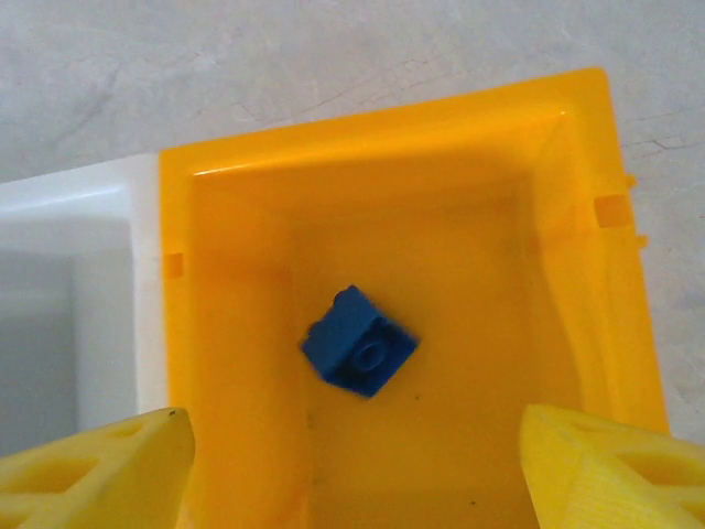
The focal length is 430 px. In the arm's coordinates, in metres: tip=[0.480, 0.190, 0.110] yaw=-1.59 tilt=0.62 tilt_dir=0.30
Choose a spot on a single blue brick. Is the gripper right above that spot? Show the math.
Single blue brick: pixel (360, 342)
Where the gripper would land: (400, 377)
Offset right in the picture ≈ -0.009 m
Offset up in the picture ≈ 0.016 m
Picture right, in the arm's axes = (cos(yaw), sin(yaw)) = (cos(-1.59), sin(-1.59)) = (-0.019, -1.000)
Picture up, in the arm's axes = (-sin(yaw), cos(yaw)) = (1.000, -0.019)
Move = offset right * picture right + offset up * picture up = -0.009 * (-0.019, -1.000) + 0.016 * (1.000, -0.019) = (0.016, 0.009) m
New position = tip + move = (0.480, 0.190) + (0.016, 0.009) = (0.496, 0.199) m
Distance to move = sqrt(0.016^2 + 0.009^2) = 0.018 m
Lined up (within 0.02 m)? 0.018 < 0.02, so yes
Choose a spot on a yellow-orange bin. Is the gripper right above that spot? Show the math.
Yellow-orange bin: pixel (375, 154)
Where the gripper would land: (400, 377)
Offset right in the picture ≈ 0.003 m
Offset up in the picture ≈ 0.068 m
Picture right, in the arm's axes = (cos(yaw), sin(yaw)) = (cos(-1.59), sin(-1.59)) = (-0.019, -1.000)
Picture up, in the arm's axes = (-sin(yaw), cos(yaw)) = (1.000, -0.019)
Move = offset right * picture right + offset up * picture up = 0.003 * (-0.019, -1.000) + 0.068 * (1.000, -0.019) = (0.068, -0.004) m
New position = tip + move = (0.480, 0.190) + (0.068, -0.004) = (0.548, 0.186) m
Distance to move = sqrt(0.068^2 + (-0.004)^2) = 0.068 m
Lined up (within 0.02 m)? 0.068 >= 0.02, so no
